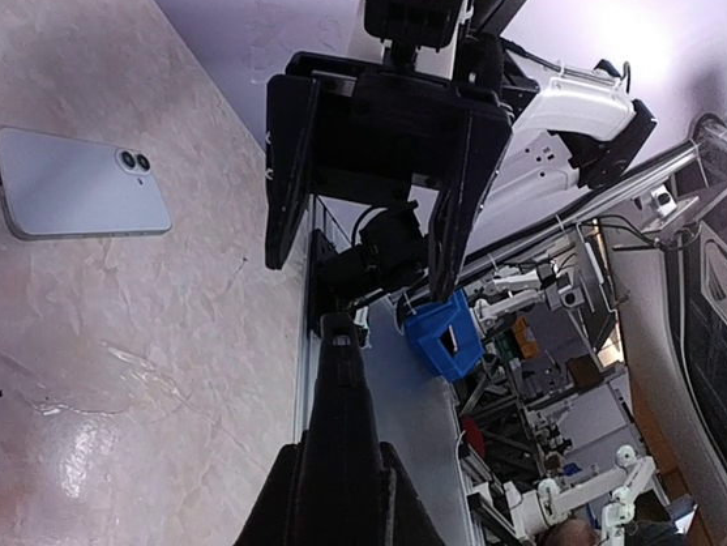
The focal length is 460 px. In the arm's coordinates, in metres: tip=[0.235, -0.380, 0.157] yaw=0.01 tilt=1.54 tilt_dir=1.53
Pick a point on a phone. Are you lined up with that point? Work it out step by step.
Phone: at (64, 187)
Where the gripper would land if lowered straight down: (28, 531)
Error right in the picture ≈ -0.083 m (measured in the arm's xy plane; from this camera angle, the point appears right of the landing spot)
Error up in the picture ≈ 0.177 m
Picture right, in the arm's axes = (cos(yaw), sin(yaw)) = (cos(0.01), sin(0.01)) = (1.000, 0.010)
Picture up, in the arm's axes = (-sin(yaw), cos(yaw)) = (-0.010, 1.000)
Move = error right · picture right + error up · picture up = -0.083 · (1.000, 0.010) + 0.177 · (-0.010, 1.000) = (-0.085, 0.176) m
Goal = tip + move = (0.235, -0.380) + (-0.085, 0.176) = (0.150, -0.204) m
Distance to move = √((-0.085)² + 0.176²) = 0.195 m
Lined up (within 0.02 m)? 0.195 ≥ 0.02, so no
